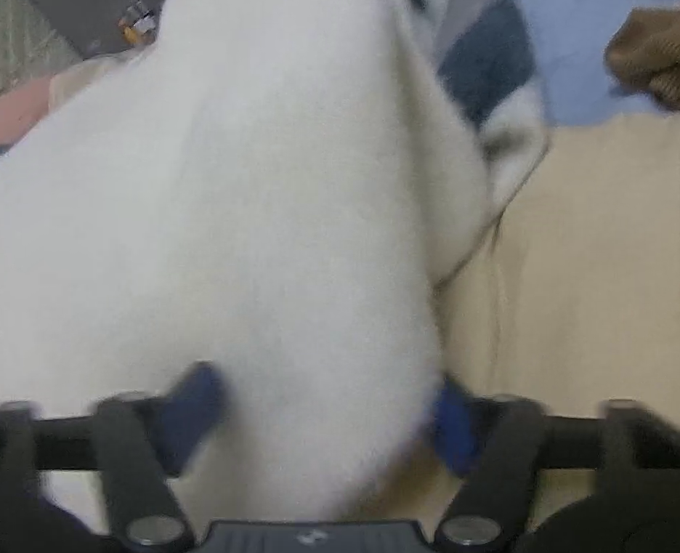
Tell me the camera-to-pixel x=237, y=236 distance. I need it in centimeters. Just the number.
16.2
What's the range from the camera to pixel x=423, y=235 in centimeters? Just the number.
16.0
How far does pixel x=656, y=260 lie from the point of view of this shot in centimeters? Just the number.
15.9
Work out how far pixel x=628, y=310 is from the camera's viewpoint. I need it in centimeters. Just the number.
15.7
